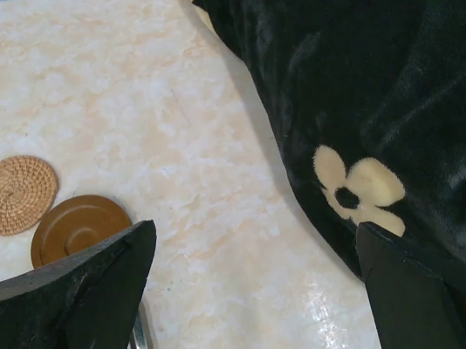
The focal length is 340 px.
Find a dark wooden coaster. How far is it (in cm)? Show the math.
Position in the image: (85, 220)
Opposite edges: (32, 244), (118, 205)
Size in the image = √((118 − 32)² + (244 − 205)²) = 94 px
True size ≈ 10.0 cm
Distance from the camera = focal length × true size ÷ size in the image = 340 × 10.0 ÷ 94 = 36.2 cm
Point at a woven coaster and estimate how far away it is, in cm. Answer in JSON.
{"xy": [21, 183], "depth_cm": 40.2}
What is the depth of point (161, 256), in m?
0.381
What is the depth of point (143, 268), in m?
0.136
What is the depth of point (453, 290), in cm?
7.7
